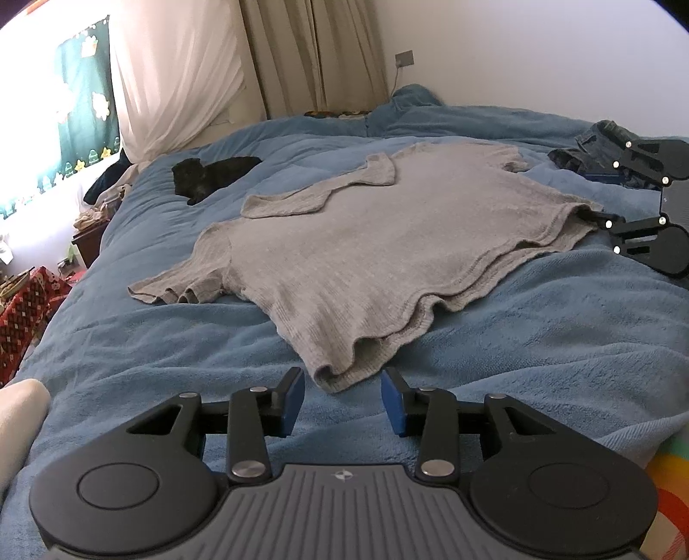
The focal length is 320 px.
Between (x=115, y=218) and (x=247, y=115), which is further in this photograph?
(x=247, y=115)

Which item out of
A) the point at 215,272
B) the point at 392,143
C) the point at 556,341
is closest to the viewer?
the point at 556,341

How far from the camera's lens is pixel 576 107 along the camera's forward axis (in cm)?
76.6

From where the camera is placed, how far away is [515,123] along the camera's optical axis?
2.859 feet

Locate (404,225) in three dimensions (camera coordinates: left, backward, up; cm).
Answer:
(-5.9, -32.2, 8.0)

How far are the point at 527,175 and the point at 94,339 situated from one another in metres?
0.537

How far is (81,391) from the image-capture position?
18.3cm

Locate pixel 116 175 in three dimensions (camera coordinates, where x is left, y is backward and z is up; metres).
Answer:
(1.322, -1.383, 0.722)

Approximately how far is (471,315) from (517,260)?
2.78 inches

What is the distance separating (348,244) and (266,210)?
0.196 m

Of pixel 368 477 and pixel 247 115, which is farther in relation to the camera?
pixel 247 115

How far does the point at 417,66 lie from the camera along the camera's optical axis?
55.17 inches

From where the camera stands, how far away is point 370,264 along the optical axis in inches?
10.95

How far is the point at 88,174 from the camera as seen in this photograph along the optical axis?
4.369 feet

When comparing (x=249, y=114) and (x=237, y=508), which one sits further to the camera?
(x=249, y=114)

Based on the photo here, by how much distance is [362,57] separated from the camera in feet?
5.087

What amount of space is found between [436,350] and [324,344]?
0.225 ft

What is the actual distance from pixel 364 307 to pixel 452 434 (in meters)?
0.159

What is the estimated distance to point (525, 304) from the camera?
7.38 inches

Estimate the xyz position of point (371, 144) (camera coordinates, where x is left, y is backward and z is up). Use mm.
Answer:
(-55, -655, 351)

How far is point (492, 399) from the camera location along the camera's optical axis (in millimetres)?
91

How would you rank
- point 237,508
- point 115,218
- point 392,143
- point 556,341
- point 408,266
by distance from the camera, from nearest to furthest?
1. point 237,508
2. point 556,341
3. point 408,266
4. point 392,143
5. point 115,218

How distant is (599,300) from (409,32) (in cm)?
187.9
